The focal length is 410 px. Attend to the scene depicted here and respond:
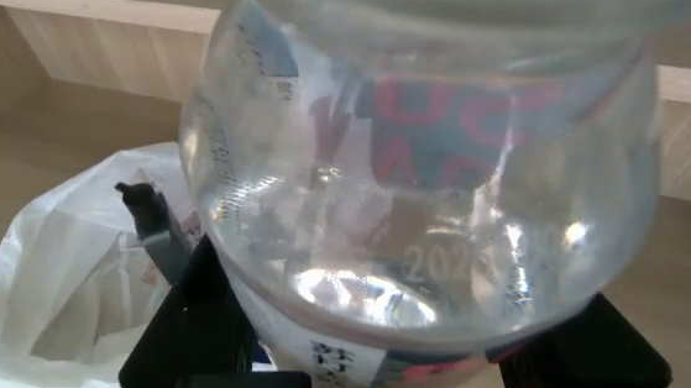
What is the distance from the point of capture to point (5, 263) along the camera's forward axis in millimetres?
416

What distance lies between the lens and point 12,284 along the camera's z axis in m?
0.417

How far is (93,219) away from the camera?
18.50 inches

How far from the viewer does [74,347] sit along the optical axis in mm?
425

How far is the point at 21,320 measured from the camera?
41.5cm

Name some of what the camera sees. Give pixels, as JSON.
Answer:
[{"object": "water bottle", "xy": [428, 163]}]

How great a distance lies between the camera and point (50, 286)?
44.4cm

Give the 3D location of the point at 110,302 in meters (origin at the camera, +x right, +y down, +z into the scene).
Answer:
(-0.285, 0.132, 0.467)

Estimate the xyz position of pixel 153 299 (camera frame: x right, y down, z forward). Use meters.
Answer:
(-0.233, 0.129, 0.471)

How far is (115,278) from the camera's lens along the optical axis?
486 mm

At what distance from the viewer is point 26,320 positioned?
41.9 cm
